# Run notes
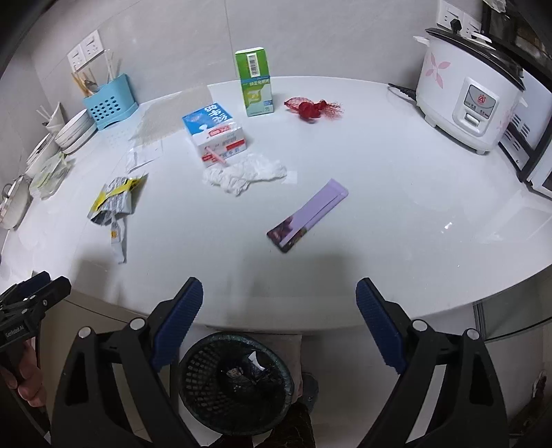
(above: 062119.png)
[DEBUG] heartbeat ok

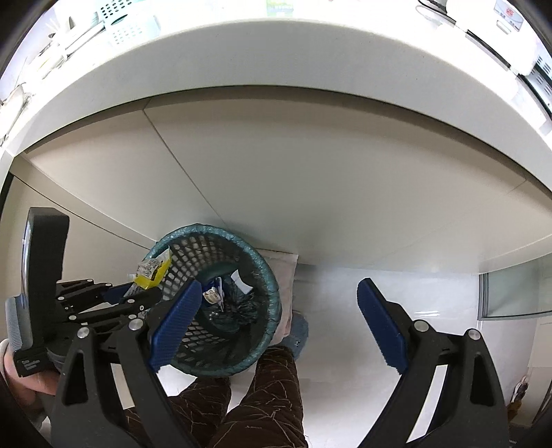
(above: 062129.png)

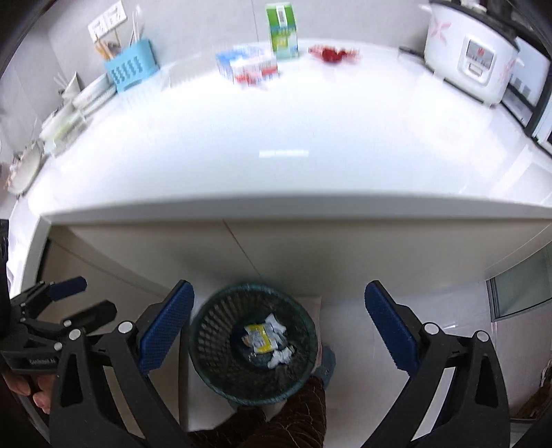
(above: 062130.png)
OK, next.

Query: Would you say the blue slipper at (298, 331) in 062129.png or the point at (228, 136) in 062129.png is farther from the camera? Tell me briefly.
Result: the blue slipper at (298, 331) in 062129.png
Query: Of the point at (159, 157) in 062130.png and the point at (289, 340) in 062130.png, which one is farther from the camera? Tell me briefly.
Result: the point at (289, 340) in 062130.png
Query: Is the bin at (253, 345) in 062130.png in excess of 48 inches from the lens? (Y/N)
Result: N
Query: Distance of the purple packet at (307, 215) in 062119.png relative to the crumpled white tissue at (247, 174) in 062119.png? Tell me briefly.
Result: roughly 3.3 inches
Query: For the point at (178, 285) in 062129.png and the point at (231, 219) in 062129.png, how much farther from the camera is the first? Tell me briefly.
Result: About 3.8 inches.
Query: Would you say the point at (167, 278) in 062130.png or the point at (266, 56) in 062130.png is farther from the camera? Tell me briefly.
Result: the point at (167, 278) in 062130.png
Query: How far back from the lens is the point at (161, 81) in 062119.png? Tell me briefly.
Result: 16.5 inches.
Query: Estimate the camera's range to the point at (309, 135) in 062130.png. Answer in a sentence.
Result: The camera is 7.5 inches from the point at (309, 135) in 062130.png.
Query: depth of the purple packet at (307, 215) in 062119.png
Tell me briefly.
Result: Somewhere near 8.5 inches.
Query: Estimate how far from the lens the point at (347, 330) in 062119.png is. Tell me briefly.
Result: 6.4 inches.
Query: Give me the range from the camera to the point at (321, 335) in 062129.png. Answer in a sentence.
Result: That's 29.8 inches.
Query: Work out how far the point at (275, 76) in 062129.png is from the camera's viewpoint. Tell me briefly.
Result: Roughly 3.3 inches.
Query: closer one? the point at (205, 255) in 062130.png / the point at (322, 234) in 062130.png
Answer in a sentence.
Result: I'd say the point at (322, 234) in 062130.png.
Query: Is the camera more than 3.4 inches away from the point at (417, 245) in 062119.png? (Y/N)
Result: Y
